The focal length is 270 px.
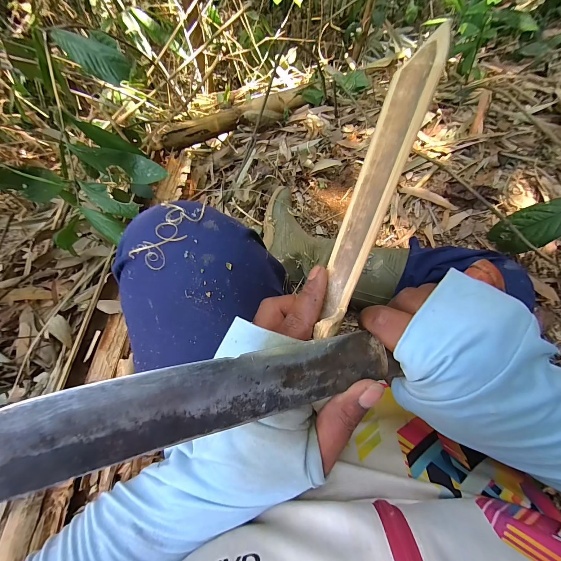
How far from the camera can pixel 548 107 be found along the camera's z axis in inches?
34.85

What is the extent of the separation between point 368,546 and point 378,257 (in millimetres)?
453

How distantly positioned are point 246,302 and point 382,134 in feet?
0.481

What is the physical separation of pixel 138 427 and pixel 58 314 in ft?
1.909

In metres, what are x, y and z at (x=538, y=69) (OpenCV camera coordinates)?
(0.957, -0.783, 1.013)

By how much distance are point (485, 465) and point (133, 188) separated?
81.3cm

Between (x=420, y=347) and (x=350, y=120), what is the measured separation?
1018mm

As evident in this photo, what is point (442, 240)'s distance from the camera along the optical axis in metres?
0.679

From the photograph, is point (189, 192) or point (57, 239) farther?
point (189, 192)

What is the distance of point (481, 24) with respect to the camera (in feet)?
2.730

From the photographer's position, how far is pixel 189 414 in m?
0.137

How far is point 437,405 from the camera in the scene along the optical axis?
0.520ft

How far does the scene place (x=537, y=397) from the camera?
153mm

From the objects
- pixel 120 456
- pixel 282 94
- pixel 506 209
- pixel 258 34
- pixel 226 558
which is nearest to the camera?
pixel 120 456

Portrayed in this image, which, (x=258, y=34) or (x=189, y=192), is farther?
(x=258, y=34)

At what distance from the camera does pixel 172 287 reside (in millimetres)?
200

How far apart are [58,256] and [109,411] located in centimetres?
88.2

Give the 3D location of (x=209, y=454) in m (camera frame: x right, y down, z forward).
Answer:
(-0.045, 0.110, 0.172)

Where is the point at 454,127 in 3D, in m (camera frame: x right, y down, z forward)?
(0.519, -0.458, 0.813)

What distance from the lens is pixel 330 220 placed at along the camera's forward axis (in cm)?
72.7

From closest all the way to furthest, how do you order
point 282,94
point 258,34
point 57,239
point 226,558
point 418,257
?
1. point 226,558
2. point 418,257
3. point 57,239
4. point 282,94
5. point 258,34

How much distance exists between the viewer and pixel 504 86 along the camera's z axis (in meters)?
0.943

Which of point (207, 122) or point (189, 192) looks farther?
point (207, 122)
